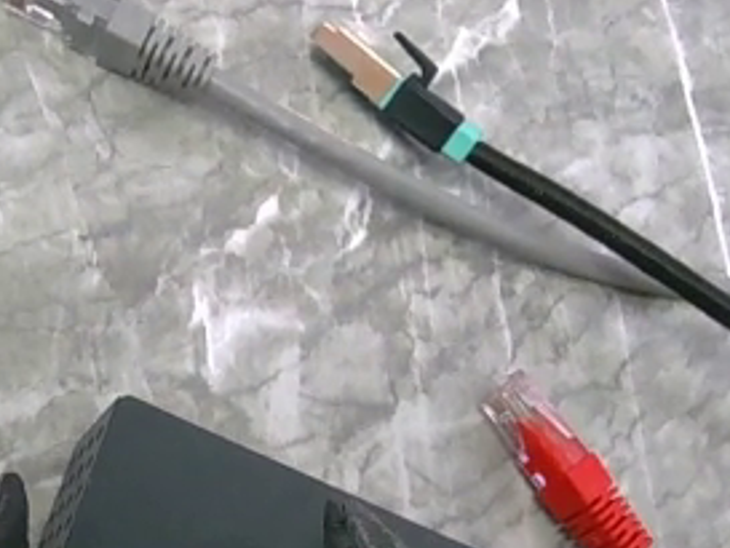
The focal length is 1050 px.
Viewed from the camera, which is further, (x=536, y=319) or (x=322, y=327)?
(x=536, y=319)

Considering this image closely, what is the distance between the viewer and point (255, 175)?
218mm

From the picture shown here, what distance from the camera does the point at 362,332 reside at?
21.3 cm

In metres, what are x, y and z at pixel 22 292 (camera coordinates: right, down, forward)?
(-0.060, 0.003, 0.179)

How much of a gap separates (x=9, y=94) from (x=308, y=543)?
10.5 cm

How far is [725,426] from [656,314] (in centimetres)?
3.1

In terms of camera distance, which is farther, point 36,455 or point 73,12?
point 73,12

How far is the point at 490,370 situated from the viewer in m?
0.226

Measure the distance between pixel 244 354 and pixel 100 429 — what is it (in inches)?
2.00

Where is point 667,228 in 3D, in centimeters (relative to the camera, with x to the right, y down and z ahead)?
(7.5, -1.1, 27.9)

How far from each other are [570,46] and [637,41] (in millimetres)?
27

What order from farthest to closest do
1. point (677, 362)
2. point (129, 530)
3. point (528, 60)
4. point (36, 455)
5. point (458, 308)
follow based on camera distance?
point (528, 60)
point (677, 362)
point (458, 308)
point (36, 455)
point (129, 530)

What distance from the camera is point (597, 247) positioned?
0.260m

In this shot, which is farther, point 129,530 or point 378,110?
point 378,110

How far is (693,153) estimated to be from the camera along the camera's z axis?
299 mm

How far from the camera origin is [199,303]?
197 millimetres

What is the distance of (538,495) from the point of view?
0.216 m

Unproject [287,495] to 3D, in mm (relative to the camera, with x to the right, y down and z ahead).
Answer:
(-12, 33, 156)

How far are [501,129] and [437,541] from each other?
12.2 cm

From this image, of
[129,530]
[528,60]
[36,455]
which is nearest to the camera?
[129,530]

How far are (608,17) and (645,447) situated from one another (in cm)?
12.8

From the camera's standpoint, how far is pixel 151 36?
0.204 meters

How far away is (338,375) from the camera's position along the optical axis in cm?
20.5
